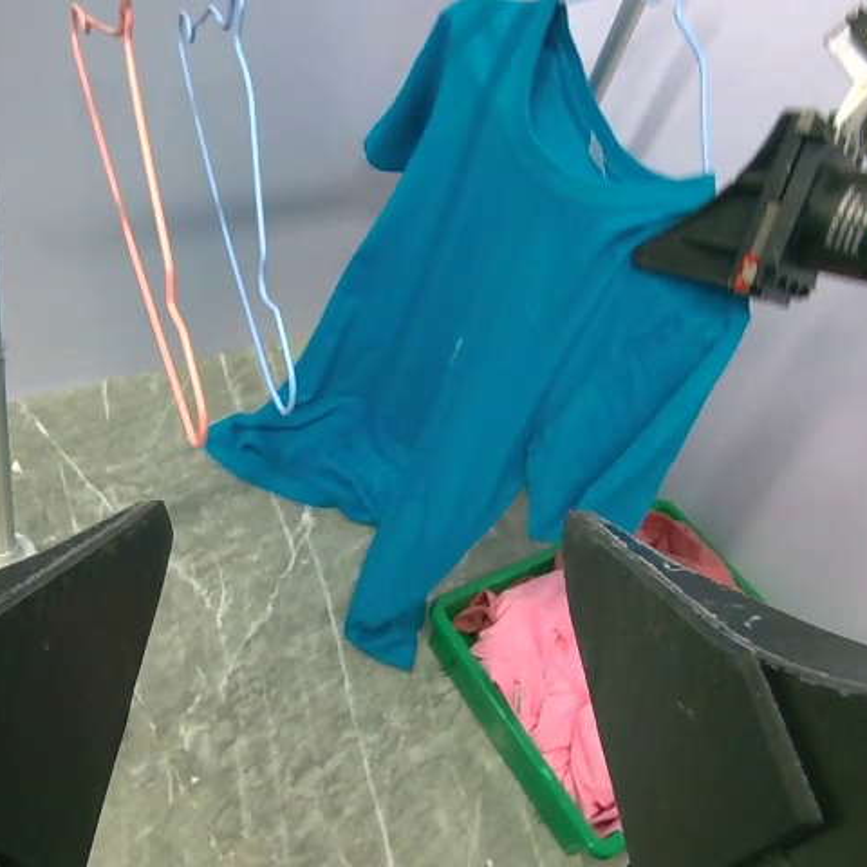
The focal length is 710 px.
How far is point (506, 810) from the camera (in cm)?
60.1
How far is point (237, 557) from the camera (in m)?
0.701
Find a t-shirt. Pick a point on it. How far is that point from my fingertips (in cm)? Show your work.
Where the fingertips would meet: pixel (364, 522), depth ~ 14.9 cm
T-shirt: pixel (494, 353), depth ~ 55.1 cm
Forward = object depth - fingertip depth = 55.1 - 14.9 = 40.2 cm
Right of the fingertips ~ 8.4 cm
Down from the fingertips ~ -8.4 cm
Total distance = sqrt(forward**2 + right**2 + down**2) = sqrt(40.2**2 + 8.4**2 + (-8.4)**2) = 41.9 cm
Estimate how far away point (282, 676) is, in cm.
62.9
